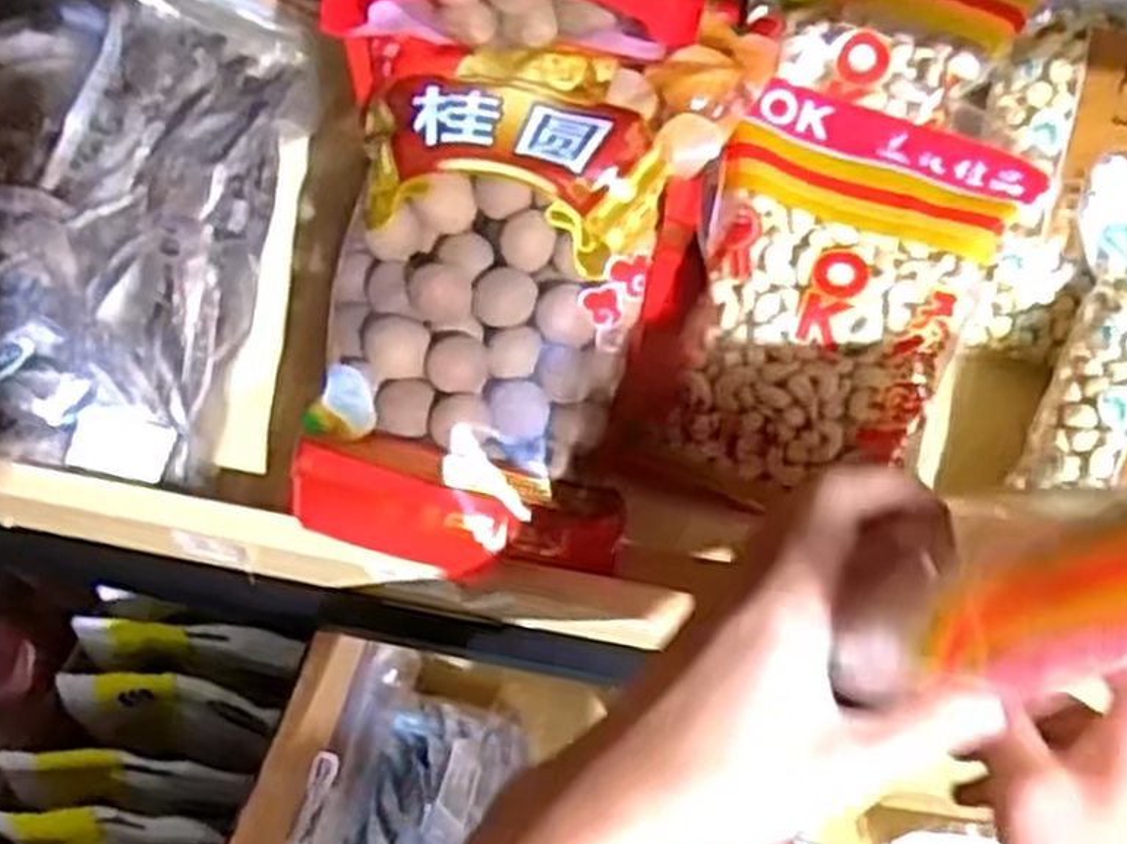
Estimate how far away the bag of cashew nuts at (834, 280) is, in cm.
55.1
